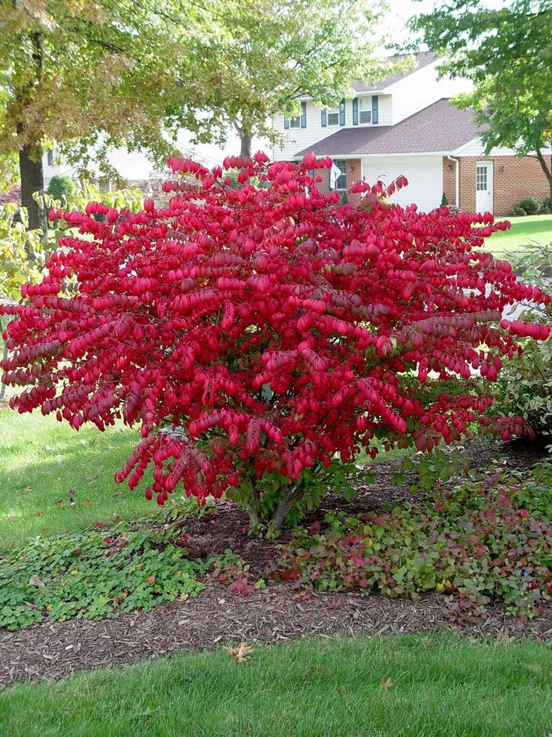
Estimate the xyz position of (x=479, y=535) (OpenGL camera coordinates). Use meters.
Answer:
(1.24, -1.02, -4.65)

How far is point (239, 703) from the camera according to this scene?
318 cm

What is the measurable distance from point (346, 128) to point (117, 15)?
24.9 metres

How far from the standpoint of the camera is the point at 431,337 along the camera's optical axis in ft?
13.5

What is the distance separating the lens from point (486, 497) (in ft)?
17.5

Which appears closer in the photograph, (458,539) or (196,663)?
(196,663)

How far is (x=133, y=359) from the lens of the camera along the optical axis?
13.7ft

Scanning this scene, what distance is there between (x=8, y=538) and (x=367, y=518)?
2.63 meters

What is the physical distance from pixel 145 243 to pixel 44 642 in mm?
2208

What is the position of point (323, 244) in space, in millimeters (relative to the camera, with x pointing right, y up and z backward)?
(269, 706, -4344)

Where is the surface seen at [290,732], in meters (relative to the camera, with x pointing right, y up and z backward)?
(0.05, -1.41, -2.96)

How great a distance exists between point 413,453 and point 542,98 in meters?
7.92

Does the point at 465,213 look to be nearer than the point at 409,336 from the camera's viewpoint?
No

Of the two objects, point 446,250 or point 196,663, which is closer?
point 196,663

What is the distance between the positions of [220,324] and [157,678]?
174cm

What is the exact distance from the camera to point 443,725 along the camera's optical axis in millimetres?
2986

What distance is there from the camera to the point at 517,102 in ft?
54.2

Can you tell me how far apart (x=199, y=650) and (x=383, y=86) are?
36.2m

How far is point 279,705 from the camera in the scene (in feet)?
10.3

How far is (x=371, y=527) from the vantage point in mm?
4754

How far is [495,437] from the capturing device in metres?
6.85
